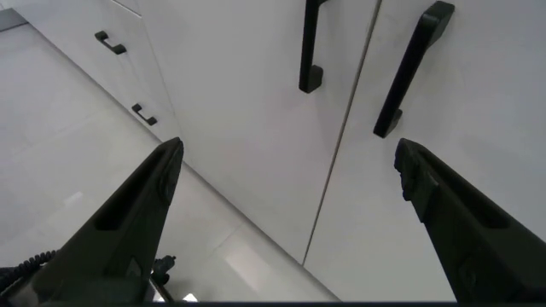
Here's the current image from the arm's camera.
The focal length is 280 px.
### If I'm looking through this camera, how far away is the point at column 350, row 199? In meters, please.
Its depth is about 0.340 meters.

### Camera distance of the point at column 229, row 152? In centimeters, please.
Somewhere near 51.9 centimeters.

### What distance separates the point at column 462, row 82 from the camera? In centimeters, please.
Close to 17.8 centimeters.

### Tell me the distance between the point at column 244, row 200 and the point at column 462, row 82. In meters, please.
Around 0.501 meters, point to point.

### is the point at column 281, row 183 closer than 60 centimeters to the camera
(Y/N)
Y

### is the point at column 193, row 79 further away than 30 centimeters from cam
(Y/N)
Y

